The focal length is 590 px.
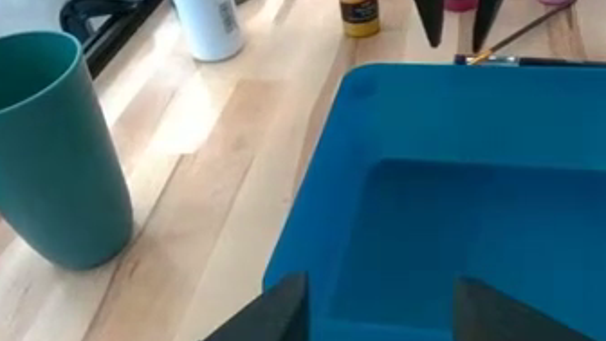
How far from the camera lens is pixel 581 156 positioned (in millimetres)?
346

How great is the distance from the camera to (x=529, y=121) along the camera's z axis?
13.48 inches

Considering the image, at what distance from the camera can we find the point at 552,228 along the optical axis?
0.32 metres

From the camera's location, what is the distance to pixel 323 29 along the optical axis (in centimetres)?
54.1

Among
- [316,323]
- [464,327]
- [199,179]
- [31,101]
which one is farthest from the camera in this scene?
[199,179]

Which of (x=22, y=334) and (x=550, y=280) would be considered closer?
(x=550, y=280)

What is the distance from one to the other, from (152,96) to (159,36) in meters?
0.10

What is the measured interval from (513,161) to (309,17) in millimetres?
275

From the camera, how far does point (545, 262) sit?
0.31m

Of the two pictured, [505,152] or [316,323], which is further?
[505,152]

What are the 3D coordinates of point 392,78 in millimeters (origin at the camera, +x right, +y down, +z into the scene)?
(54, -55, 352)

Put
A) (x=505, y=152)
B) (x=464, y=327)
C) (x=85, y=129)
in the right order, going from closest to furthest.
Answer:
(x=464, y=327) < (x=85, y=129) < (x=505, y=152)

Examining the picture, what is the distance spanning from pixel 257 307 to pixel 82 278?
297mm

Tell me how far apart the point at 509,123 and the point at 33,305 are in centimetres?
30.2

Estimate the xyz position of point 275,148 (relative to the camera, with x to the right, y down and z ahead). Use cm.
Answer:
(-2.0, -1.5, 42.0)

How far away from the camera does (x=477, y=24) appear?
38.8cm

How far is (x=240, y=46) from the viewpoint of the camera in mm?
530

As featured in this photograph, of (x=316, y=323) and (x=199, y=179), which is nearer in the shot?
(x=316, y=323)

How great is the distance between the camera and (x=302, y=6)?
582 mm

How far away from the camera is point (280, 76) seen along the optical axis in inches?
19.30

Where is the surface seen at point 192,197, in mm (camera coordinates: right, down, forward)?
(-74, 19, 395)

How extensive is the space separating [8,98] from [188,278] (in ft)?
0.48

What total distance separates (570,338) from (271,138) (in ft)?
1.19
